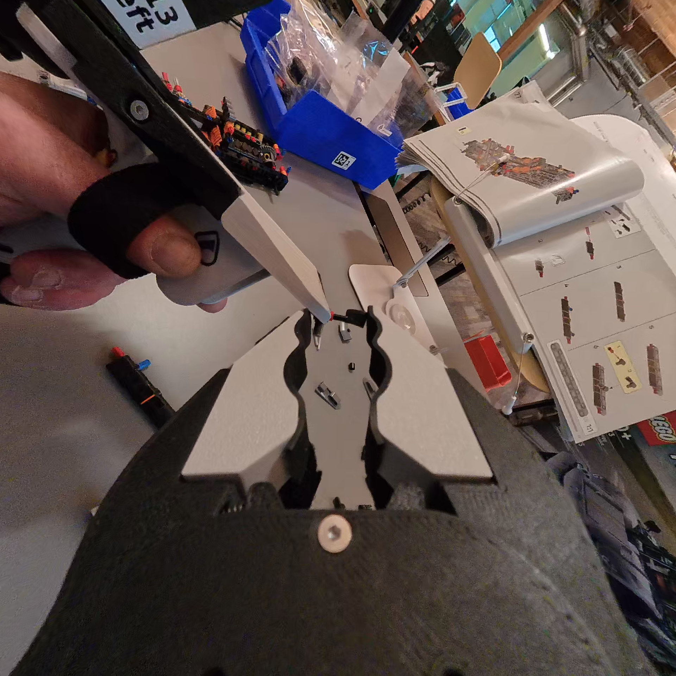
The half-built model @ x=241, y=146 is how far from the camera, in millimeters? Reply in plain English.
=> Relative to the camera, the half-built model @ x=241, y=146 sits at a depth of 359 millimeters.
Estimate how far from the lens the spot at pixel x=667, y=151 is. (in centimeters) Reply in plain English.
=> The distance between the lens and the spot at pixel x=667, y=151 is 436.6 centimeters.
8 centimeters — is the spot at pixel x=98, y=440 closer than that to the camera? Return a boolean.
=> False
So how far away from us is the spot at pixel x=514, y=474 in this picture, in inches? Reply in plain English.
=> The distance between the lens and the spot at pixel x=514, y=474 is 2.5 inches.
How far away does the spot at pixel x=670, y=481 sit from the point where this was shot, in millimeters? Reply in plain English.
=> The distance between the lens and the spot at pixel x=670, y=481 is 354 millimeters.
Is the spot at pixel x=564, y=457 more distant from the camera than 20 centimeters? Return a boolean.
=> True
